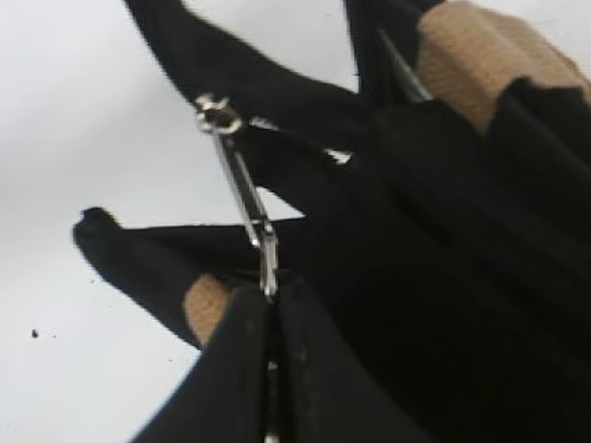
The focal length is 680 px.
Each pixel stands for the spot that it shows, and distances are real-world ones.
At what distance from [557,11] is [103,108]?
249mm

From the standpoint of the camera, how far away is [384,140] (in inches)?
6.01

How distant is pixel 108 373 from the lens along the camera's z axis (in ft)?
1.17

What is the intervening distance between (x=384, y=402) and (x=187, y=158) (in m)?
0.30

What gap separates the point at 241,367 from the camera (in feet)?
0.30

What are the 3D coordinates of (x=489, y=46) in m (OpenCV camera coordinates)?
(0.043, -0.039, 0.151)

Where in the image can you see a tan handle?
(487, 64)

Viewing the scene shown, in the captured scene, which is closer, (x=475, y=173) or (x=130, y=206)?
(x=475, y=173)

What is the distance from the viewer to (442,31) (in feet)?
0.51

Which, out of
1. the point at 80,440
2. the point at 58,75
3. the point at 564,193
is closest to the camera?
the point at 564,193

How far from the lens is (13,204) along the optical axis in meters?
0.39

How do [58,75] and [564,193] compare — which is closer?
[564,193]

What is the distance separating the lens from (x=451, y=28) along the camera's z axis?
15.4cm

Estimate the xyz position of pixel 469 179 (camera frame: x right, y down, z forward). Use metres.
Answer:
(0.038, -0.009, 0.148)

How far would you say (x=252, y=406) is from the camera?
0.270 ft

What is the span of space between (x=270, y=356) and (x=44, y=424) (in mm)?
297

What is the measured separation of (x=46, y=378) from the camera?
0.36m

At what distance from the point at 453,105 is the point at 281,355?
3.62 inches
